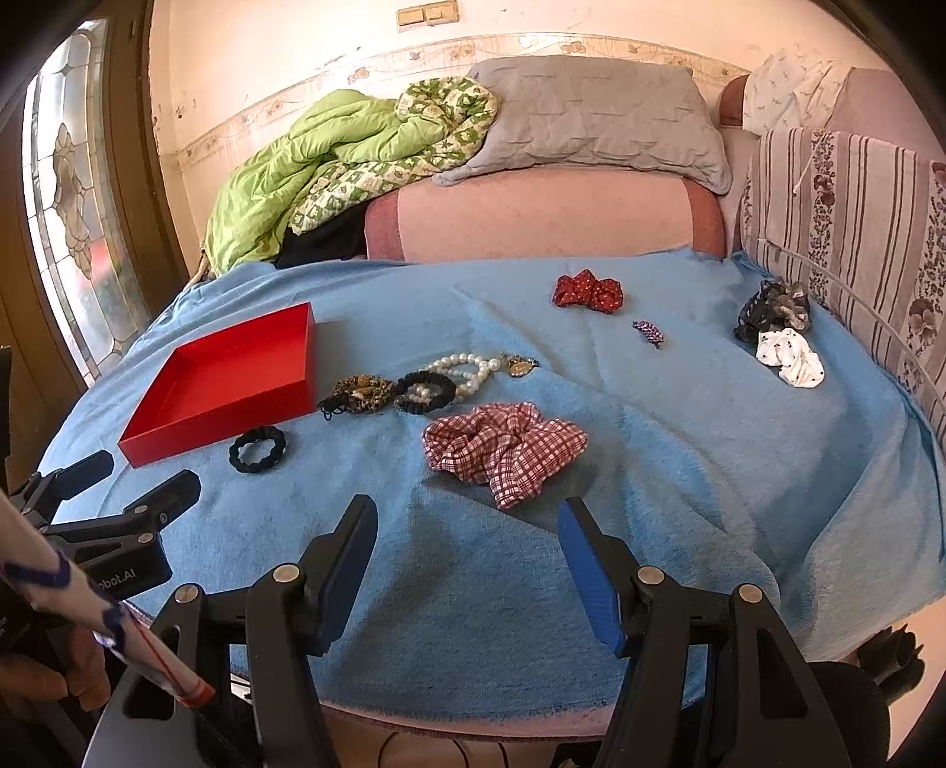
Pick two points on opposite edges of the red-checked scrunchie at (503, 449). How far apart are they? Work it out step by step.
Actual size ≈ 6.4 cm
Edges: (477, 485), (527, 402)
Apparent size = sqrt((527 - 477)^2 + (485 - 402)^2) = 97 px
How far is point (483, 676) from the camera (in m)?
0.138
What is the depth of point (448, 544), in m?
0.189
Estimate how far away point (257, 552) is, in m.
0.196
